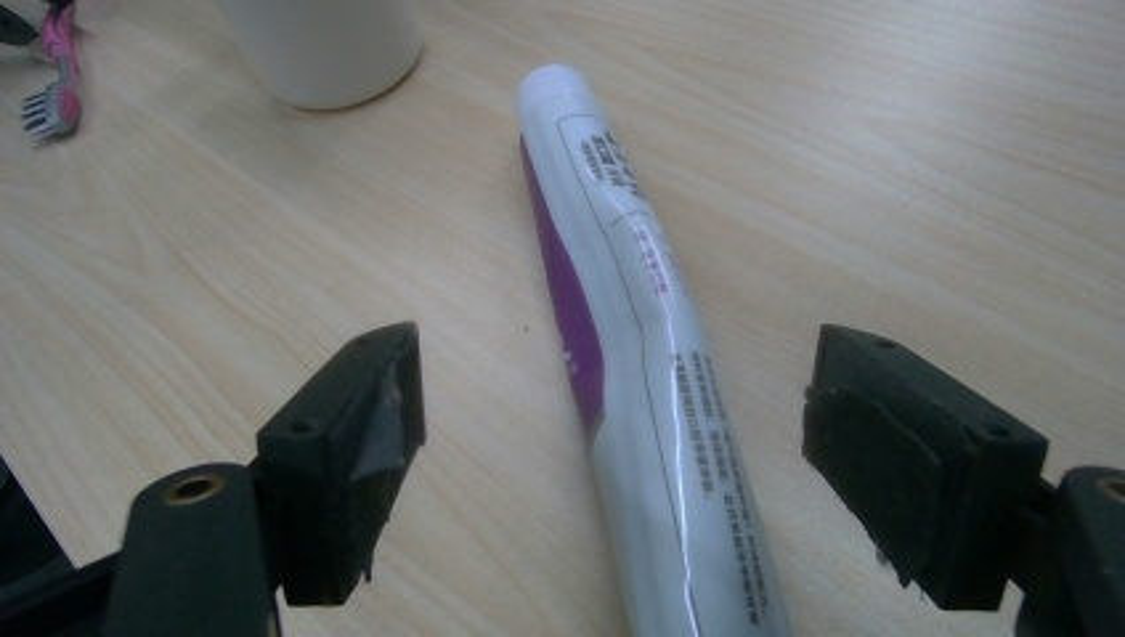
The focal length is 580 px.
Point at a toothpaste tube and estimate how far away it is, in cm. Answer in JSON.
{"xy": [669, 473], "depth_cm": 11.1}
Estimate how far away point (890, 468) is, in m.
0.076
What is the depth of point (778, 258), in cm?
17.3
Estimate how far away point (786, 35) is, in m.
0.231
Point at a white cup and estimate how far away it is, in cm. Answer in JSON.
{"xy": [330, 49], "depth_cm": 21.5}
